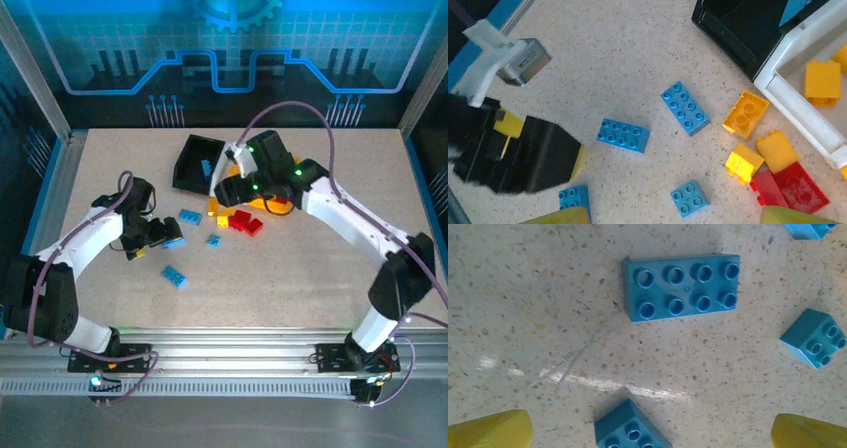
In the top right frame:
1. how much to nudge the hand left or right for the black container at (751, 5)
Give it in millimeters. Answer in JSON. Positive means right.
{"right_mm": 105}
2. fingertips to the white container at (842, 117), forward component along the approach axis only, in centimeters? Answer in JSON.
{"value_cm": 19.2}
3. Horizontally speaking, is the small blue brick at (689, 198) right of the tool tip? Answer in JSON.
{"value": true}
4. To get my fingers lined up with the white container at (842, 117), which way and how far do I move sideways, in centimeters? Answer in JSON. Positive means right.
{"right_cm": 18.2}
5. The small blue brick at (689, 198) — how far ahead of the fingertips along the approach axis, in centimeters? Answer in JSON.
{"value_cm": 16.0}
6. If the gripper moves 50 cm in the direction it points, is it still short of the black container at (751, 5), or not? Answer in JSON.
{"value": false}
